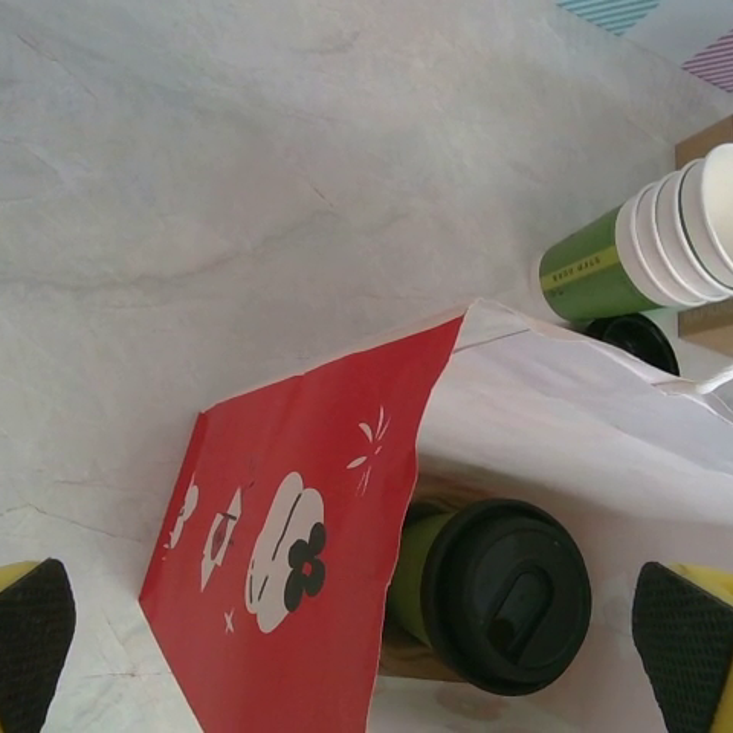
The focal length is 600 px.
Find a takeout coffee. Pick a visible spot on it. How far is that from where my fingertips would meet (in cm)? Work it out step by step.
Where the fingertips would meet: pixel (353, 595), depth ≈ 9.3 cm
Takeout coffee: pixel (495, 591), depth ≈ 26.8 cm
Ahead = object depth - fingertip depth = 26.8 - 9.3 = 17.5 cm
Right of the fingertips ≈ 6.5 cm
Down from the fingertips ≈ 6.5 cm
Total distance = √(ahead² + right² + down²) = √(17.5² + 6.5² + 6.5²) = 19.8 cm
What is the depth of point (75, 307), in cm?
32.8
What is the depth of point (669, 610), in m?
0.086
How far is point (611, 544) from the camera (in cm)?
29.3
